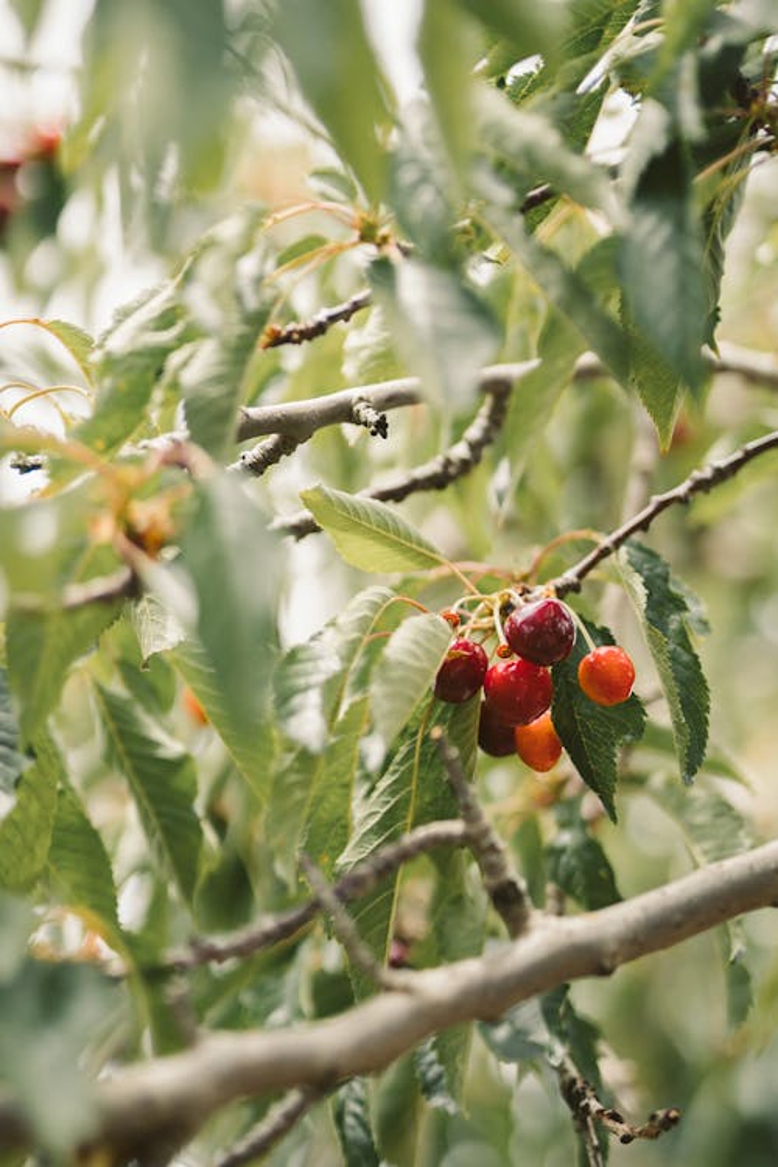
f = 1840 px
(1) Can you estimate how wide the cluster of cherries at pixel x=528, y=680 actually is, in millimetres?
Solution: Maybe 57 mm.
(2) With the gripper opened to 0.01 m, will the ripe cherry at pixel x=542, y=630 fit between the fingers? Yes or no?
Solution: No
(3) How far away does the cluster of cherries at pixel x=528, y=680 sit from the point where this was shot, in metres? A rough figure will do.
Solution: The depth is 0.54 m.
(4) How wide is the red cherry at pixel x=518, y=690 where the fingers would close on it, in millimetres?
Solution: It's about 21 mm across.
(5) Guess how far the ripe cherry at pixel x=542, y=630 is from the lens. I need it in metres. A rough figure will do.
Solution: The camera is 0.54 m from the ripe cherry at pixel x=542, y=630.
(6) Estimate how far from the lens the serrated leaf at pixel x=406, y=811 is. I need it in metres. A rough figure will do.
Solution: Around 0.54 m.
